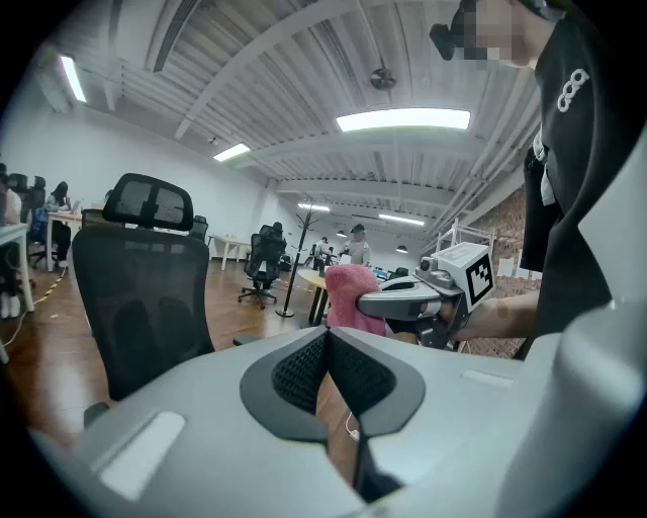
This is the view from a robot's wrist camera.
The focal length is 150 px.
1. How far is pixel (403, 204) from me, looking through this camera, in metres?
4.095 metres.
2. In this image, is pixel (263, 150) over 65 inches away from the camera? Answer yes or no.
Yes.
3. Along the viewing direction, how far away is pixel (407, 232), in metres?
4.527 metres.
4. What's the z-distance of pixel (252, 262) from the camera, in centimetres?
206.4 centimetres.
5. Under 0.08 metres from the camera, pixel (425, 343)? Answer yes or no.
No.
